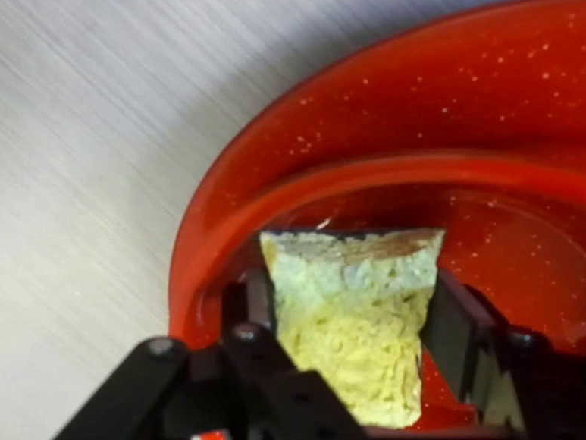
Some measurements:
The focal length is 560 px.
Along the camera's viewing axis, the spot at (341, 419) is 9.2 centimetres out.
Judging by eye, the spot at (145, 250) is 23.6 centimetres from the camera.
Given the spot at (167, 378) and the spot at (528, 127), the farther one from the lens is the spot at (528, 127).
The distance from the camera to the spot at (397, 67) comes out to 14.0 centimetres.
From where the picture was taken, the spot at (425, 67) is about 13.8 centimetres away.
